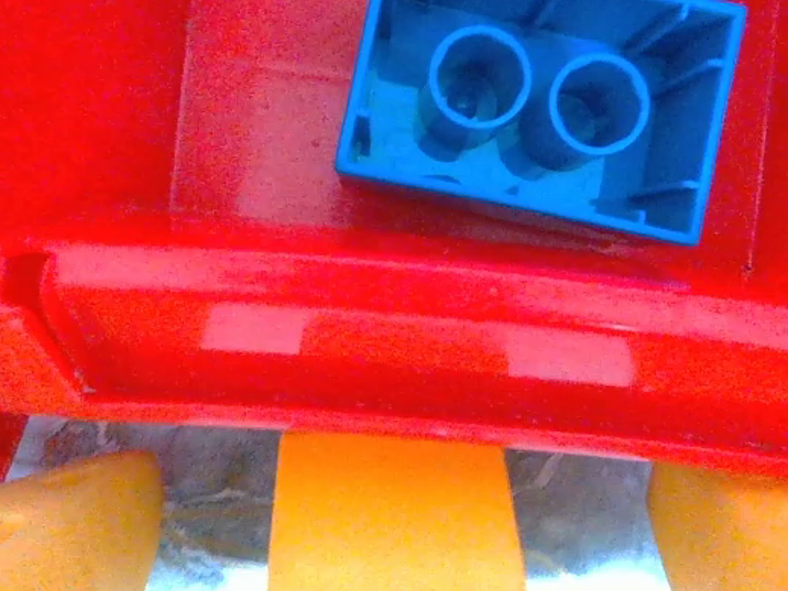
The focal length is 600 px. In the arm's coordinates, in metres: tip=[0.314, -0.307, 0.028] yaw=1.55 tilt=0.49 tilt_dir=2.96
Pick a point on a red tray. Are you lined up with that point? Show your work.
Red tray: at (138, 243)
Where the gripper would land: (402, 483)
Offset right in the image ≈ -0.027 m
Offset up in the image ≈ 0.035 m
Image right, in the arm's axes = (cos(yaw), sin(yaw)) = (cos(1.55), sin(1.55)) = (0.021, 1.000)
Image up, in the arm's axes = (-sin(yaw), cos(yaw)) = (-1.000, 0.021)
Move = offset right × image right + offset up × image up = -0.027 × (0.021, 1.000) + 0.035 × (-1.000, 0.021) = (-0.036, -0.026) m
Target = tip + move = (0.314, -0.307) + (-0.036, -0.026) = (0.278, -0.333) m
Length of the move = √((-0.036)² + (-0.026)²) = 0.044 m
Lined up (within 0.02 m)? 0.044 ≥ 0.02, so no
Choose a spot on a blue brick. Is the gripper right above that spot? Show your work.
Blue brick: at (527, 87)
Where the gripper would land: (402, 483)
Offset right in the image ≈ 0.016 m
Offset up in the image ≈ 0.056 m
Image right, in the arm's axes = (cos(yaw), sin(yaw)) = (cos(1.55), sin(1.55)) = (0.021, 1.000)
Image up, in the arm's axes = (-sin(yaw), cos(yaw)) = (-1.000, 0.021)
Move = offset right × image right + offset up × image up = 0.016 × (0.021, 1.000) + 0.056 × (-1.000, 0.021) = (-0.056, 0.017) m
Target = tip + move = (0.314, -0.307) + (-0.056, 0.017) = (0.258, -0.290) m
Length of the move = √((-0.056)² + 0.017²) = 0.059 m
Lined up (within 0.02 m)? 0.059 ≥ 0.02, so no
